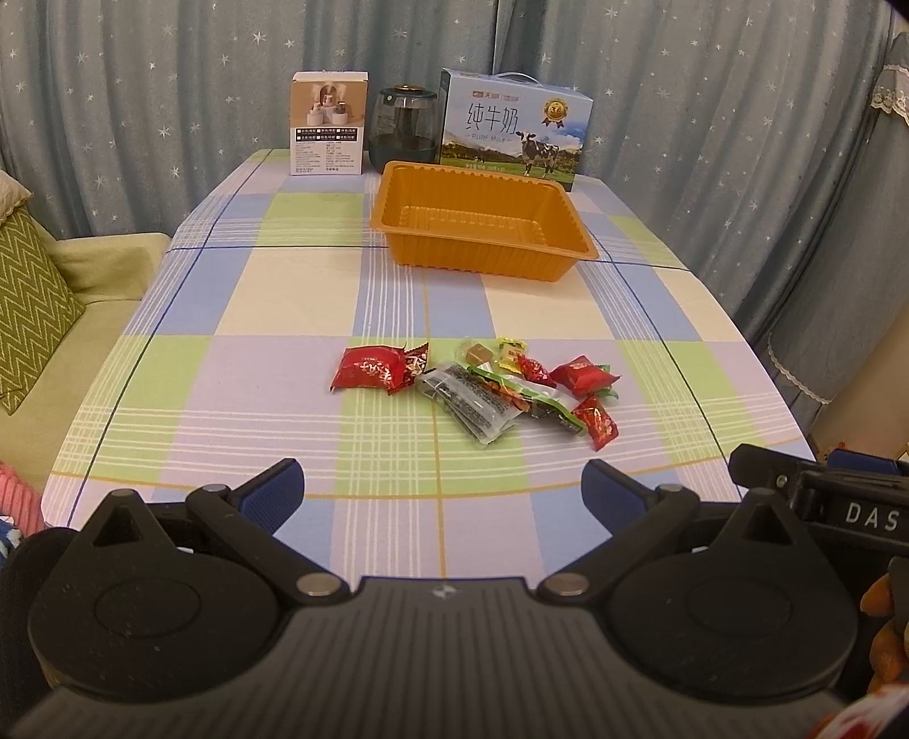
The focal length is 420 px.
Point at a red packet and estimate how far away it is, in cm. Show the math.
Location: (370, 368)
Endpoints: (338, 367), (406, 368)
Size in the image = sqrt((406 - 338)**2 + (368 - 367)**2) = 68 px
Real size ~ 5.8 cm
Distance from the camera = focal length * real size / size in the image = 420 * 5.8 / 68 = 35.8 cm
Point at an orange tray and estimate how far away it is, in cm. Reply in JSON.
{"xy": [483, 219], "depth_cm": 62.3}
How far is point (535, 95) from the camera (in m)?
0.65
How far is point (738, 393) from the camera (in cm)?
42.7
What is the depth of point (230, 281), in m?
0.46
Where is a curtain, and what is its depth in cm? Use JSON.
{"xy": [171, 86], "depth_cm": 66.8}
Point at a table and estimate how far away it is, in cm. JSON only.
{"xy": [273, 296], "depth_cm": 44.7}
